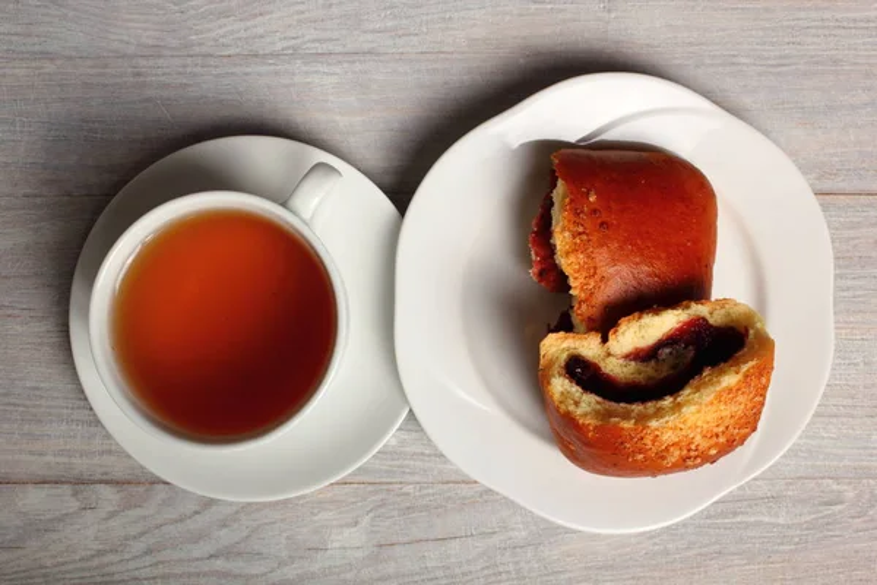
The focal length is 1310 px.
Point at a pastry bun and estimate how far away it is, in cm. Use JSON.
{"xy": [657, 388], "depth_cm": 52.1}
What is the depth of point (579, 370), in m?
0.53
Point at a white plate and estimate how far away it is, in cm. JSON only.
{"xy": [510, 315], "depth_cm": 57.7}
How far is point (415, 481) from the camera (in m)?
0.59
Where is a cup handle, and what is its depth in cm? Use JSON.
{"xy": [312, 190], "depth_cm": 50.4}
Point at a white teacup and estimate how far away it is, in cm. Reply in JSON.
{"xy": [160, 221], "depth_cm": 51.0}
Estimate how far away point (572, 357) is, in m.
0.53
